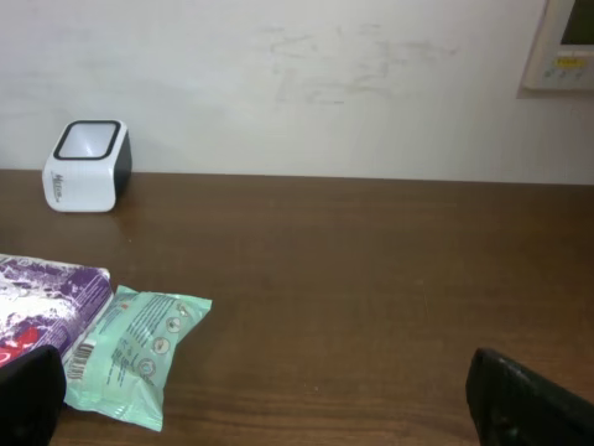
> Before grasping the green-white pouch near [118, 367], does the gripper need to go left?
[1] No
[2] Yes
2
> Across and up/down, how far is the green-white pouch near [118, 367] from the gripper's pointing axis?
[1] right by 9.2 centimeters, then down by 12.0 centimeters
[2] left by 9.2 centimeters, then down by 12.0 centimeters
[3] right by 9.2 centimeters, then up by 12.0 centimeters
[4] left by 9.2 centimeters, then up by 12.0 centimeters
2
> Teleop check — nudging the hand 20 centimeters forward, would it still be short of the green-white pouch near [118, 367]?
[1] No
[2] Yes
1
